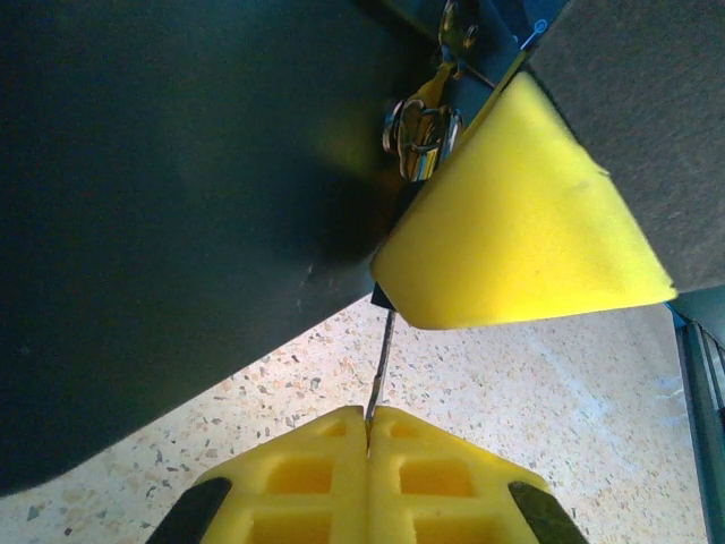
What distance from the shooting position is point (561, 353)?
0.309 m

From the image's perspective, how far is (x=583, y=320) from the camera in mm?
374

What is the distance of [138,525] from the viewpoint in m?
0.109

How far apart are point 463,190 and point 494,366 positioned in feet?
0.679

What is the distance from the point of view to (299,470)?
7.3cm

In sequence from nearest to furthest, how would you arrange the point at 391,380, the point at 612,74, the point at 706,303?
1. the point at 612,74
2. the point at 391,380
3. the point at 706,303

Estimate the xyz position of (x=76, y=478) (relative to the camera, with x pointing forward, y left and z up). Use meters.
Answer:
(0.108, 0.071, -0.051)

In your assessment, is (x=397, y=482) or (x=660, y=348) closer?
(x=397, y=482)

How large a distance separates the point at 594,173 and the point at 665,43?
16 millimetres

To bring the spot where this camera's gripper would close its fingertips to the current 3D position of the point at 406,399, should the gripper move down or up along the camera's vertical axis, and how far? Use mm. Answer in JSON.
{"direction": "down", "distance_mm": 22}

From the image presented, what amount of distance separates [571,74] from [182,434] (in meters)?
0.130

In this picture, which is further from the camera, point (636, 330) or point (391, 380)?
point (636, 330)

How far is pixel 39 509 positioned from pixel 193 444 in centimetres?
3.8

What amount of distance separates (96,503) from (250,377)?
57 mm

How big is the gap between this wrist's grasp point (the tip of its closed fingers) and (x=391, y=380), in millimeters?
102

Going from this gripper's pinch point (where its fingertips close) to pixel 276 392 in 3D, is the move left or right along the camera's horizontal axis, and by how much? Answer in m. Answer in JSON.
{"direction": "left", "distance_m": 0.032}

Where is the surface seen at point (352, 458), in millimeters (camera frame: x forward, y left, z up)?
(70, 2, -30)

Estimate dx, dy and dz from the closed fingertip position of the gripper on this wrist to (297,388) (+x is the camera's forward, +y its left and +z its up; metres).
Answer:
(0.070, 0.025, -0.009)

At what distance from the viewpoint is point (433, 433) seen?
7.8cm

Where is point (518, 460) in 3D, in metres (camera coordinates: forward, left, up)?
(0.210, -0.075, -0.091)

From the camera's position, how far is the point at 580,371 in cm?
30.9

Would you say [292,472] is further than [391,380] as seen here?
No

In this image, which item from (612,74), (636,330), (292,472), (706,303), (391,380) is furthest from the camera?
(706,303)

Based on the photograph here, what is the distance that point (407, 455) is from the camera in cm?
7.2

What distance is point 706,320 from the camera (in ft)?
2.016

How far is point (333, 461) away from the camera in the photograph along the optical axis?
70mm
